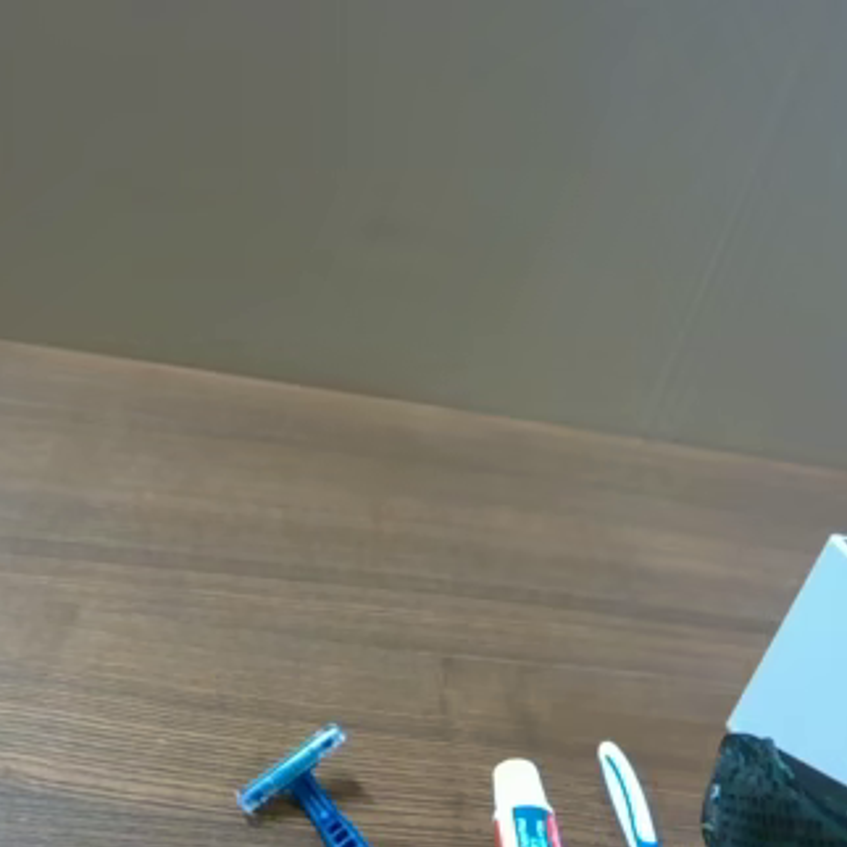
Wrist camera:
From the fingertips, the distance to the toothbrush at x=629, y=803 comes to 26.2 cm.
